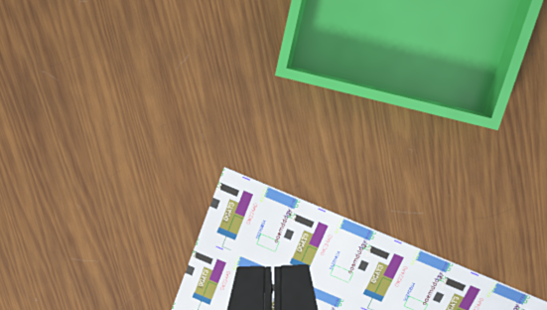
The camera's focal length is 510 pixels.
Question: Would you say the spot at pixel (468, 198) or the spot at pixel (126, 290) is farther from the camera?
Answer: spot at pixel (126, 290)

Question: how far the tray at (418, 17) from the spot at pixel (226, 105)
[cm]
Answer: 12.9

Question: depth of the spot at pixel (226, 105)
[cm]
Answer: 33.4

